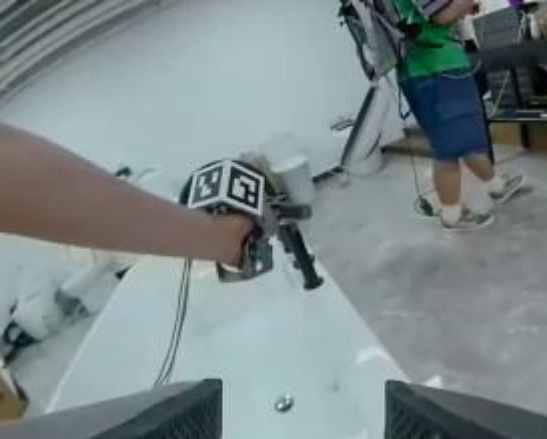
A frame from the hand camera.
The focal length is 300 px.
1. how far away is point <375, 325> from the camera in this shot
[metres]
That's 1.155 metres.
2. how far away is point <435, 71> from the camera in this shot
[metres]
That's 1.095 metres.
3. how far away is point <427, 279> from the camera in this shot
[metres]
That's 1.261 metres.
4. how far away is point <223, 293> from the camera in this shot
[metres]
That's 1.324 metres.
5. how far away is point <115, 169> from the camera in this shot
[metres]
That's 3.089 metres.
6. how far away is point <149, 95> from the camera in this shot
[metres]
That's 2.973 metres.
